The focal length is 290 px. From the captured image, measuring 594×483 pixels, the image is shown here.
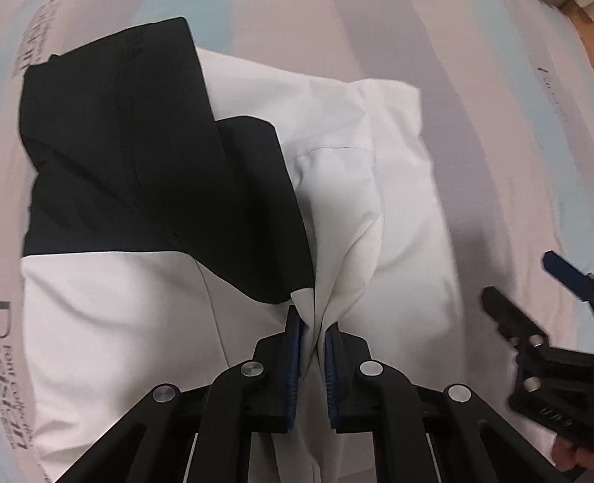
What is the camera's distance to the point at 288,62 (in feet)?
0.87

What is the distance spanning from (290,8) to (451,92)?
0.24 metres

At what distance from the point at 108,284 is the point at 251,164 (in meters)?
0.10

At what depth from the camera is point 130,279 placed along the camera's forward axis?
14.0 cm

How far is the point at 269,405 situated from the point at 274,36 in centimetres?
35.1

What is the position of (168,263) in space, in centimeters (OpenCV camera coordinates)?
(-7.1, 1.2, 14.7)

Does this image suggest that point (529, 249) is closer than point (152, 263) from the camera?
No

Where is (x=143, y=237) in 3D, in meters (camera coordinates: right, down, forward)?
(-0.087, -0.003, 0.144)

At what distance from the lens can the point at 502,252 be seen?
10.03 inches

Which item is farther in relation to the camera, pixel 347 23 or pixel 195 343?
pixel 347 23

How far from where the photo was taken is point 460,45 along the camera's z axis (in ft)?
1.09

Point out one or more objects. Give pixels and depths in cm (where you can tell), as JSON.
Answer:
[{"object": "striped bed sheet", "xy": [490, 97], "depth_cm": 31.6}, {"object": "large white garment", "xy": [388, 185]}]

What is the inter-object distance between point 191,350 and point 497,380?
303 millimetres

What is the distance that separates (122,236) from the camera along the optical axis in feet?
0.47

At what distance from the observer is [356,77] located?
278 mm

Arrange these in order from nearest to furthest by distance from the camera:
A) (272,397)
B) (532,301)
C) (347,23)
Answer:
(272,397) → (532,301) → (347,23)

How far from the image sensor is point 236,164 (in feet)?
0.45

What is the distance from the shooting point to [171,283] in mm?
145
